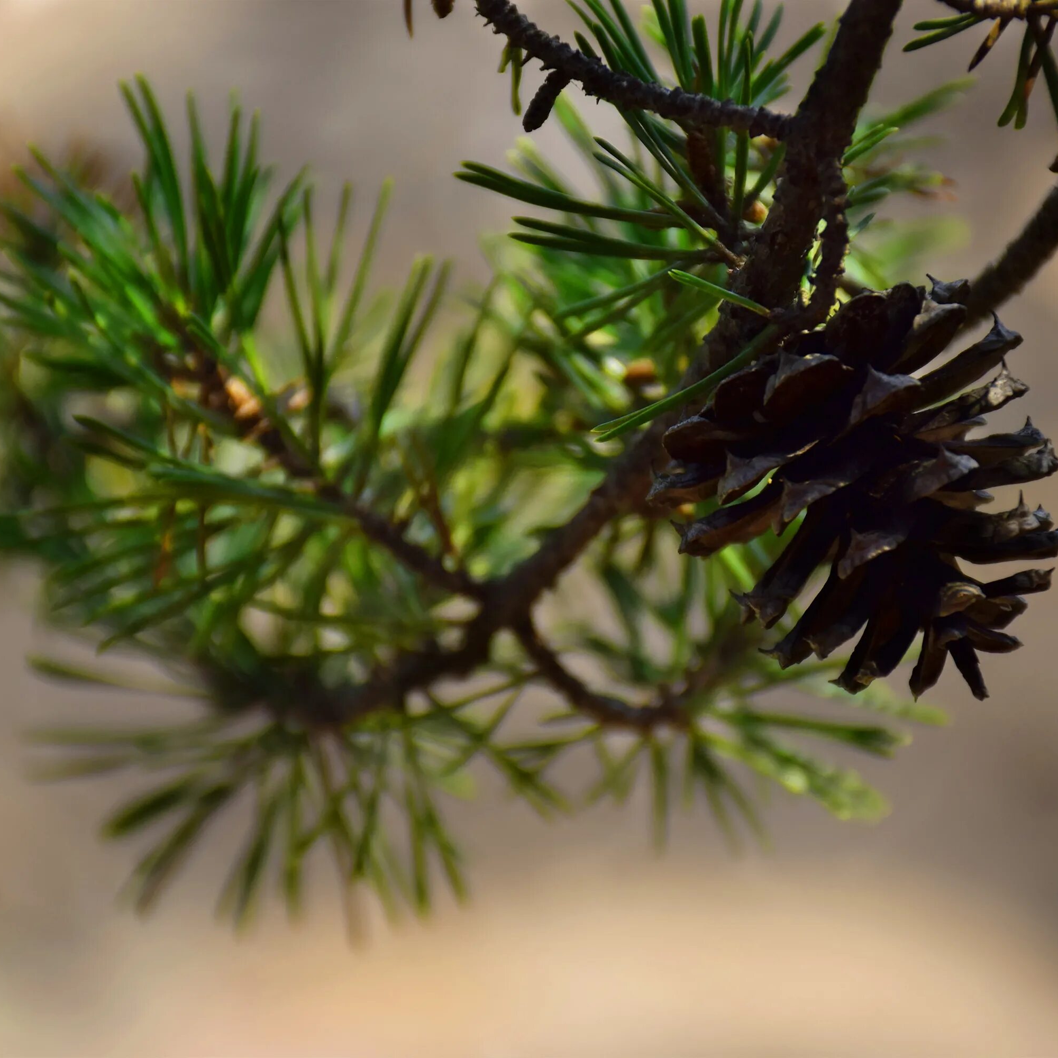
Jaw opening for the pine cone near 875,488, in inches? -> 1.6 in
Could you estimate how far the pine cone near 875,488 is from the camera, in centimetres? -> 13.8 cm
